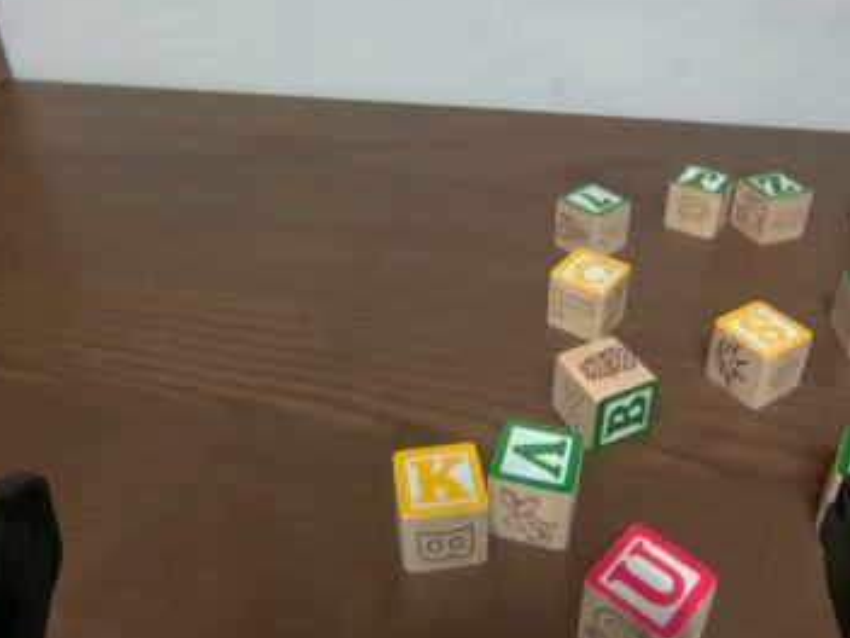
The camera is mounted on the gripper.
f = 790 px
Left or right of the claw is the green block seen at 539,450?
right

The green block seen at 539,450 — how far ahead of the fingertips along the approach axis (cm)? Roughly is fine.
15 cm

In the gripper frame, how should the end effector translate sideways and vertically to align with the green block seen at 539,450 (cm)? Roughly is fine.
4 cm to the right; 12 cm down

